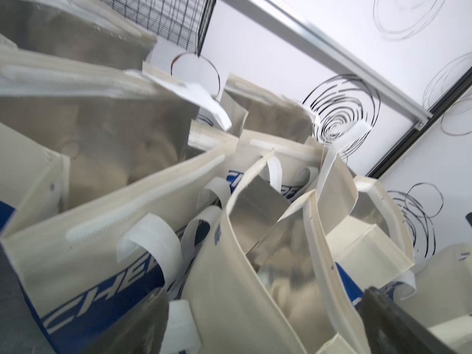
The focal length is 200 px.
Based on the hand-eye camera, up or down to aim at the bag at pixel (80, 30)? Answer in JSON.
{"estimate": "up"}
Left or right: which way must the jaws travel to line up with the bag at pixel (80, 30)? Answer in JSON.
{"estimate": "left"}
